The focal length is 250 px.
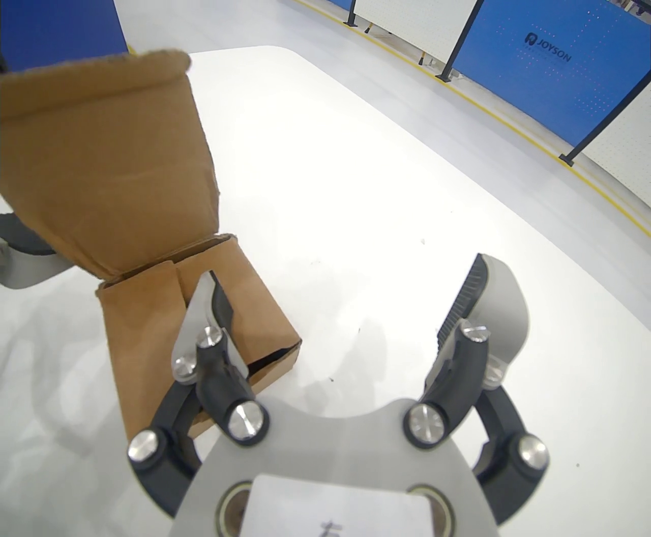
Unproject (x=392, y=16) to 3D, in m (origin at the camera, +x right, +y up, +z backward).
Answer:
(0.673, 2.799, -2.682)

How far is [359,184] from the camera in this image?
1.064 ft

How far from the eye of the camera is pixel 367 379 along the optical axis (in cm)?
19.9

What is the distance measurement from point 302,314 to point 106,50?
1434mm

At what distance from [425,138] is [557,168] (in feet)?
4.267

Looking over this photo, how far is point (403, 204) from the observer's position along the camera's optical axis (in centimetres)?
32.5

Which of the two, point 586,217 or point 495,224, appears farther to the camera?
point 586,217

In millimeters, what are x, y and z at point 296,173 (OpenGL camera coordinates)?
(-46, 107, -308)

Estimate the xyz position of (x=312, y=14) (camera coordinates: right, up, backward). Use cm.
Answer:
(-28.6, 306.2, -290.3)

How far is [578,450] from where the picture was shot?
0.204 m

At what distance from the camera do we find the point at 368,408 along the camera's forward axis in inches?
7.39

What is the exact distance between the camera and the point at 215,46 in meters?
1.931

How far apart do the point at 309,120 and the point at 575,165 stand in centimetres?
302.7

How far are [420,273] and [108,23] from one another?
1471mm

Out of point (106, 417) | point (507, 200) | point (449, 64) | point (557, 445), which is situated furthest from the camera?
point (449, 64)

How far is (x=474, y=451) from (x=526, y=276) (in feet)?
0.731

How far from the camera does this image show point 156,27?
191.6cm

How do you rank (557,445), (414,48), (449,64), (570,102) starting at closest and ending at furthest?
(557,445), (570,102), (449,64), (414,48)

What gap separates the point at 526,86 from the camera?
2.175 metres

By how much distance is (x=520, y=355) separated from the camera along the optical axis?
0.244 m

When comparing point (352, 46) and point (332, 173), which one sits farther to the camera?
point (352, 46)

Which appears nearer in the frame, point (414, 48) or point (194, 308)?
point (194, 308)

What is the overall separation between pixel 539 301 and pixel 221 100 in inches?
20.16
